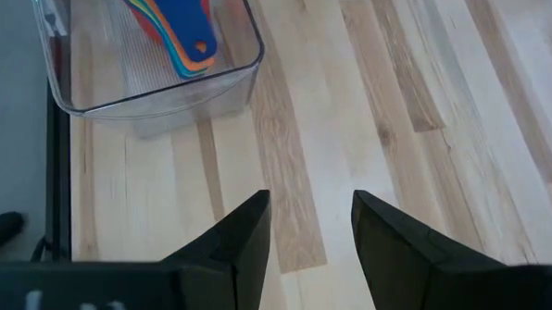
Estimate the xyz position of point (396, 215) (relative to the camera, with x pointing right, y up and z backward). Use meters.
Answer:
(0.034, -0.017, -0.083)

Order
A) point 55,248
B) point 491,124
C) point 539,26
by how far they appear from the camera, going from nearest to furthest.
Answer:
point 55,248, point 491,124, point 539,26

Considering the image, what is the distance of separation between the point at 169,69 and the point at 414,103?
0.285 metres

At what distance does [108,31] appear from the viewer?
34.9 centimetres

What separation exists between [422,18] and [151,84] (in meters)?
0.348

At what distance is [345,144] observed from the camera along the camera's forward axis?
0.328m

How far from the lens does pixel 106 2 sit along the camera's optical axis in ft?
1.181

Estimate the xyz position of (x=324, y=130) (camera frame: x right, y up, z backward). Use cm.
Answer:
(5.4, 2.8, -33.1)

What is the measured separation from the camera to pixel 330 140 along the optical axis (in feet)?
1.076

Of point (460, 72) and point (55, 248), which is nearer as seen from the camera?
point (55, 248)

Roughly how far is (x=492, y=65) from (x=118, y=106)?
425 mm

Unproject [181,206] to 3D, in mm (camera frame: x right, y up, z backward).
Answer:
(-92, -51, -299)

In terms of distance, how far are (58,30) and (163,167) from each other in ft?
0.675

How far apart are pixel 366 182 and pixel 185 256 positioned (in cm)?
28.0

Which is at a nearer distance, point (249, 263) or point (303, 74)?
point (249, 263)

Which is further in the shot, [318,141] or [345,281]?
[318,141]

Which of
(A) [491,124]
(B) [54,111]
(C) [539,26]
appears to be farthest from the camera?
(C) [539,26]

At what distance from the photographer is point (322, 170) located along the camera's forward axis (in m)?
0.318

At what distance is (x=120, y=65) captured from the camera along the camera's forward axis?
1.107ft

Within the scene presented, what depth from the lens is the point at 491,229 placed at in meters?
0.310

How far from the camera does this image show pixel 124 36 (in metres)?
0.348

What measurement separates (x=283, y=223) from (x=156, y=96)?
16.6 cm

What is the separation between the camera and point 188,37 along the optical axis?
0.276m
